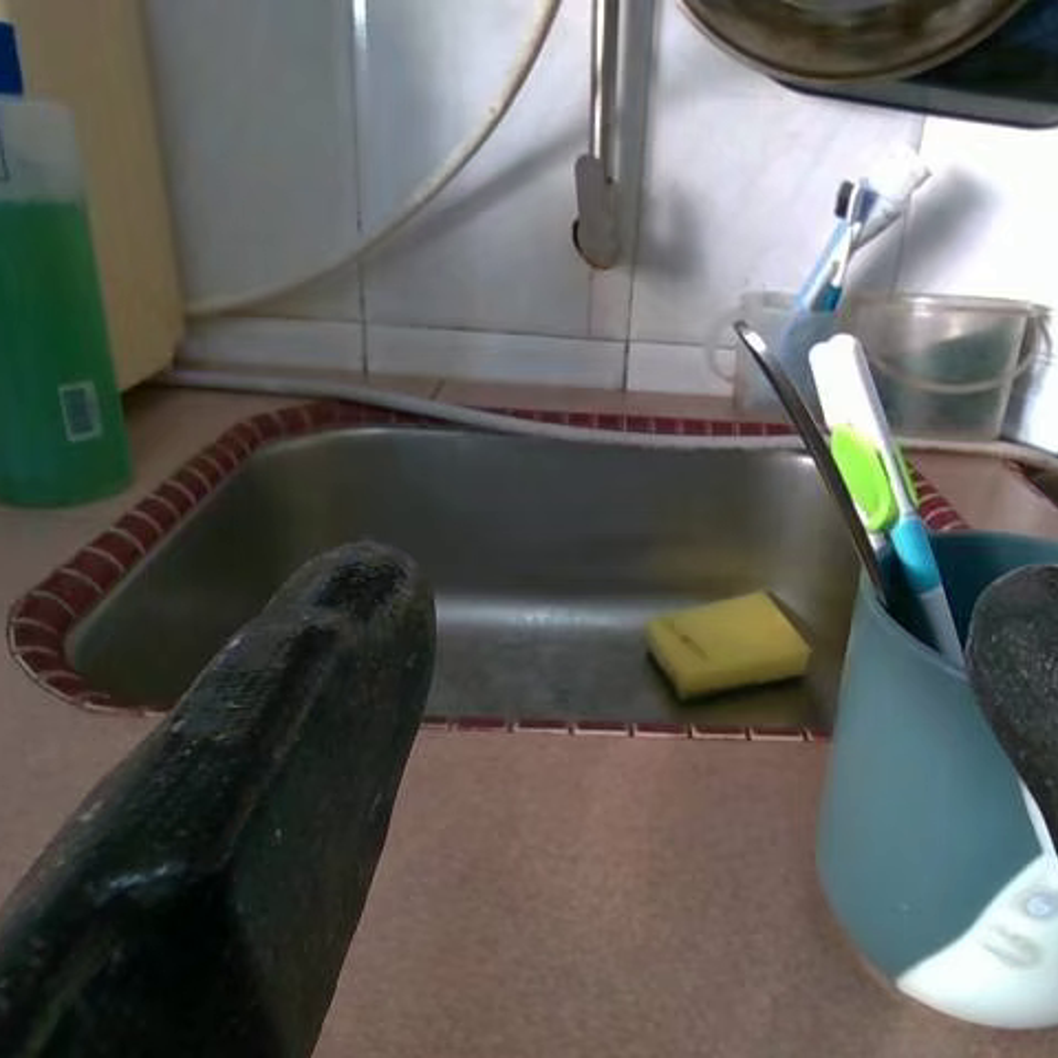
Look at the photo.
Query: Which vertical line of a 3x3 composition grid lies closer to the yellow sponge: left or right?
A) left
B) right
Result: B
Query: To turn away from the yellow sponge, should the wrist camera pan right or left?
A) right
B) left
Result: B
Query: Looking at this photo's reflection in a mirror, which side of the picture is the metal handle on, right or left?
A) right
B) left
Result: B
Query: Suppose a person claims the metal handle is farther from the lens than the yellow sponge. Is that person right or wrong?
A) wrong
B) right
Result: A
